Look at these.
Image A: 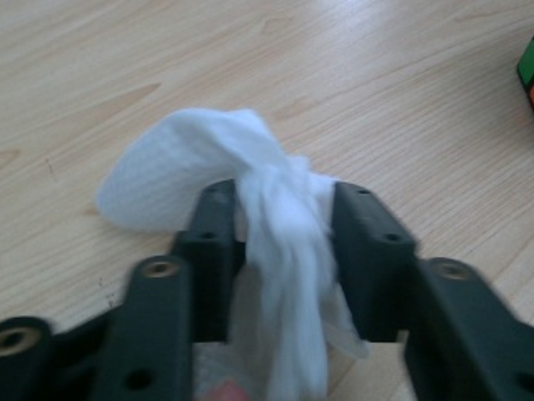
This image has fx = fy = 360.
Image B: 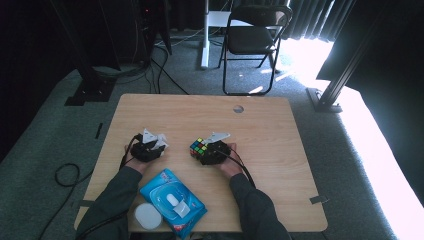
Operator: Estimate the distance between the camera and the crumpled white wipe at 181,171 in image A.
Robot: about 0.112 metres
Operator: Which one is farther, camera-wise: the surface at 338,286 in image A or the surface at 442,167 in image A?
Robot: the surface at 442,167 in image A
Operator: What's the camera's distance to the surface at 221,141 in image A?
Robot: about 0.102 metres
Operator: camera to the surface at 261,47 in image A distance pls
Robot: about 0.192 metres
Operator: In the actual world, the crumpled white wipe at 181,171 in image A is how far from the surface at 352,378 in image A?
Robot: about 0.082 metres
